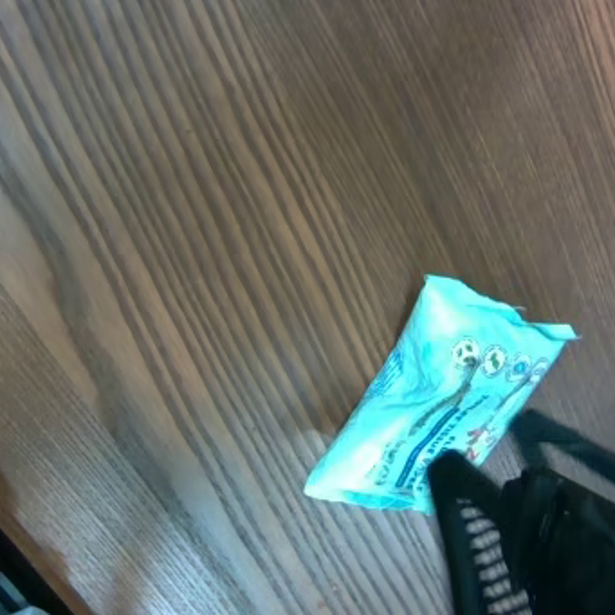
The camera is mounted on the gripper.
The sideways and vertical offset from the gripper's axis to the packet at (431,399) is 0.086m to the right and 0.081m down.
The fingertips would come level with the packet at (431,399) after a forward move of 0.135m.
